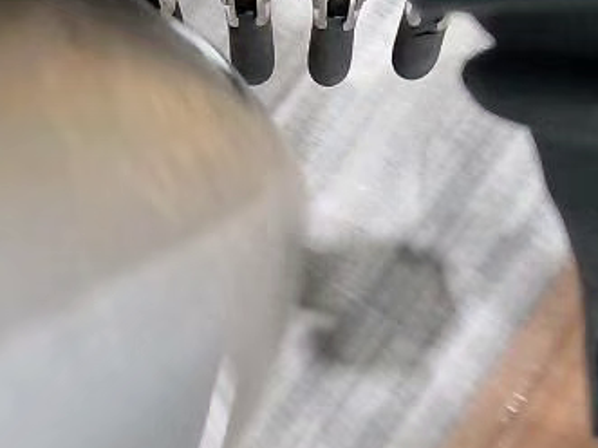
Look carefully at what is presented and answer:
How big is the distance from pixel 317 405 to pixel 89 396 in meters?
0.51

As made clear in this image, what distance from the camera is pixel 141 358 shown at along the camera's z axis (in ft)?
0.23

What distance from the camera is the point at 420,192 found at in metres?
0.53

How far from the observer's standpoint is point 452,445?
0.58 metres

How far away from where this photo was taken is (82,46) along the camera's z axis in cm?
6.3

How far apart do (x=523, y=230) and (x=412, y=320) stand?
142mm

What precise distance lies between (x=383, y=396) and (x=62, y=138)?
544 mm

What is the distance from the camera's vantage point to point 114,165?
66mm

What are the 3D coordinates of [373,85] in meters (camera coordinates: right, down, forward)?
(0.071, -0.131, 0.505)

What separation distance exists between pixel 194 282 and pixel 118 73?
3.1 cm

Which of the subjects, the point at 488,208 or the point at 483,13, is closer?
the point at 483,13

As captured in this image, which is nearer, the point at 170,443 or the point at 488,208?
the point at 170,443

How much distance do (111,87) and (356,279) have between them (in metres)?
0.48

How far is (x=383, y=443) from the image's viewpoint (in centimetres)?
57.1

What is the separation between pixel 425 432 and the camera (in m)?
0.58

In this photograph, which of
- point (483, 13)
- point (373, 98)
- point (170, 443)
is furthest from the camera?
point (373, 98)

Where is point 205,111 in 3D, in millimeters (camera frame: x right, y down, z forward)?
(-15, -19, 88)

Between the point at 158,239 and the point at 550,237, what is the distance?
1.831ft

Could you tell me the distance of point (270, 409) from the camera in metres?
0.55

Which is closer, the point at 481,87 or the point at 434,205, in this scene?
the point at 481,87

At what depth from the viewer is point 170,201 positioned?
0.07 m

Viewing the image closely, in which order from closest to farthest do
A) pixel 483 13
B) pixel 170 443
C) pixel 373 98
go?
pixel 483 13 < pixel 170 443 < pixel 373 98

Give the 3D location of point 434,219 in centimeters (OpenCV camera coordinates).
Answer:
(13.3, -0.7, 53.8)
